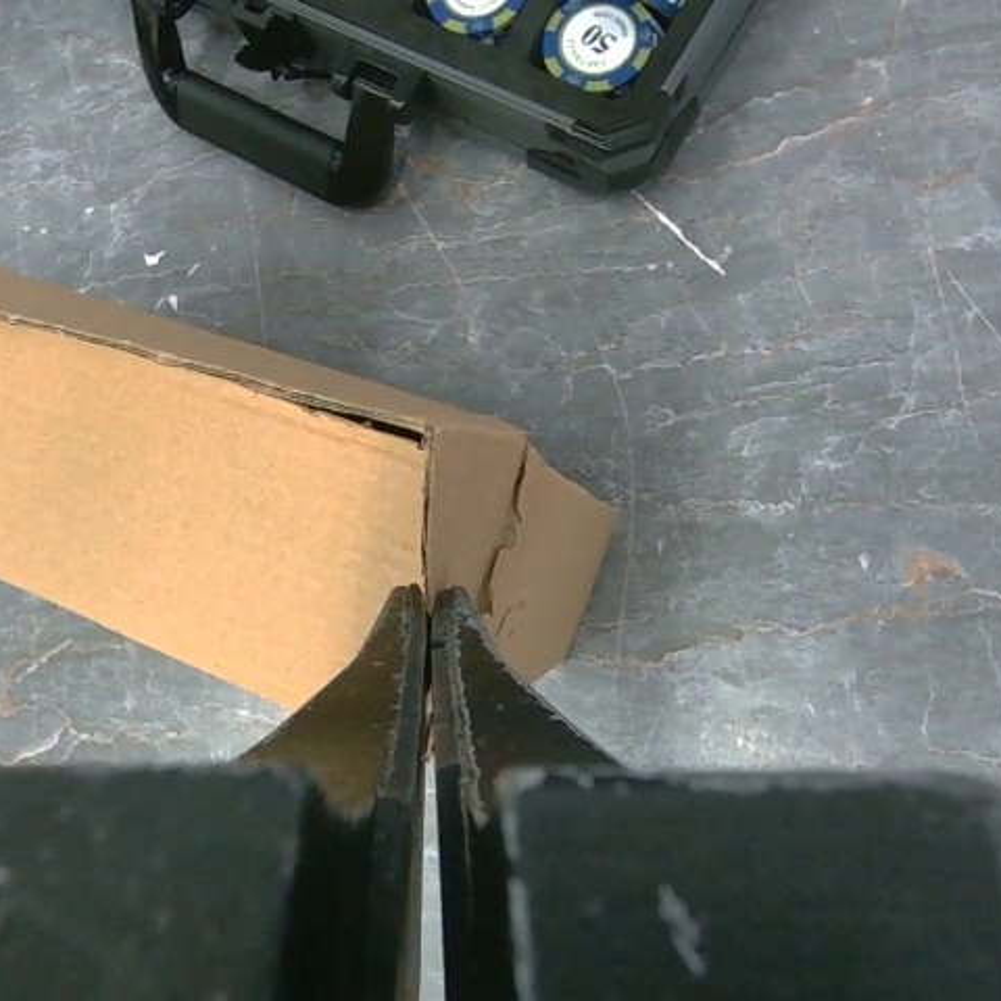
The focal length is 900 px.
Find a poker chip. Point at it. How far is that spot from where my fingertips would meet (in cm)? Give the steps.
Where the fingertips would meet: pixel (430, 605), depth ≈ 15.0 cm
Poker chip: pixel (582, 46), depth ≈ 32.4 cm
Forward = object depth − fingertip depth = 32.4 − 15.0 = 17.4 cm
Right of the fingertips ≈ 5.3 cm
Down from the fingertips ≈ -18.2 cm
Straight-line distance = √(forward² + right² + down²) = √(17.4² + 5.3² + (-18.2)²) = 25.7 cm
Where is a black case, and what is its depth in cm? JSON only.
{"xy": [374, 46], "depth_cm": 33.9}
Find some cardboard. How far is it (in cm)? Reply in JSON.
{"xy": [207, 489], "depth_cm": 17.9}
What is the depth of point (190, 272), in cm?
41.3
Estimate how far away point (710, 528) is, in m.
0.341
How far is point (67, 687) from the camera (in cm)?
39.8
